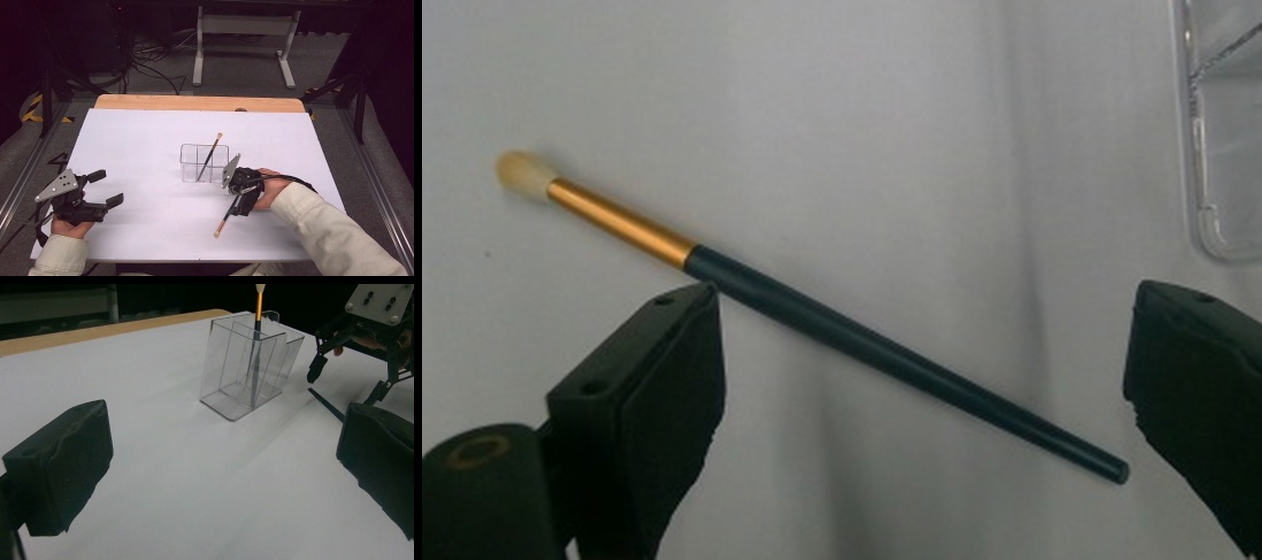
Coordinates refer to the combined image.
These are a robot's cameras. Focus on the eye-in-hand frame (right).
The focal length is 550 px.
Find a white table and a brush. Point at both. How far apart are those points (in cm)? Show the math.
White table: pixel (758, 89), depth ≈ 12.7 cm
Brush: pixel (846, 331), depth ≈ 12.1 cm
Difference in the image plane ≈ 5.9 cm
Depth difference = 12.7 - 12.1 = 0.6 cm
Total distance = sqrt(difference in the image plane^2 + depth difference^2) = sqrt(5.9^2 + 0.6^2) = 5.9 cm
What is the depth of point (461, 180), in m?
0.127
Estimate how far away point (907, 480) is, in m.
0.125
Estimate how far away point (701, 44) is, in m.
0.128
